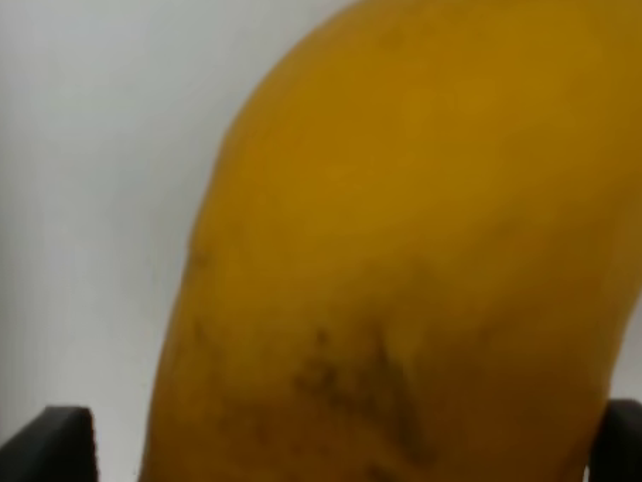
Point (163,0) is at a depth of 13.3 centimetres.
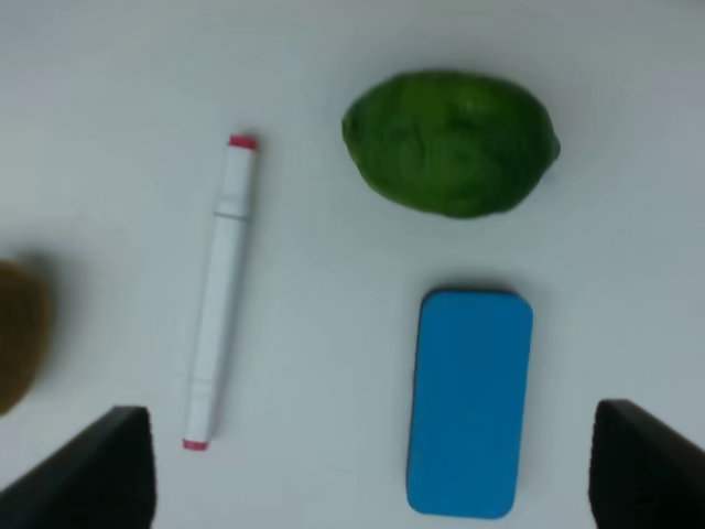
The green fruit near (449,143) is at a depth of 25.0 centimetres.
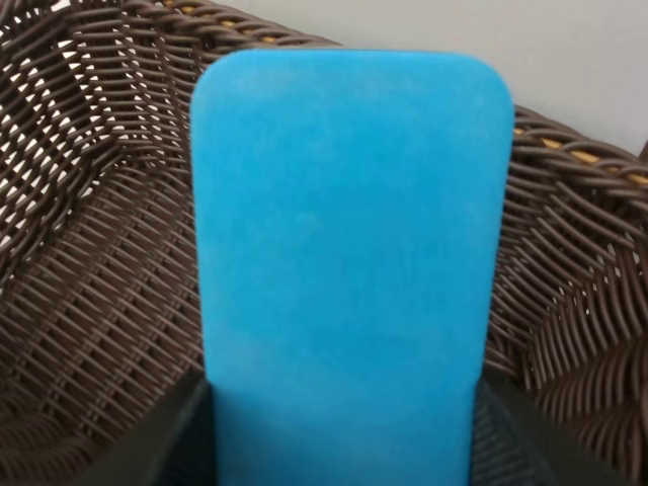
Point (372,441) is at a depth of 11.0 centimetres.
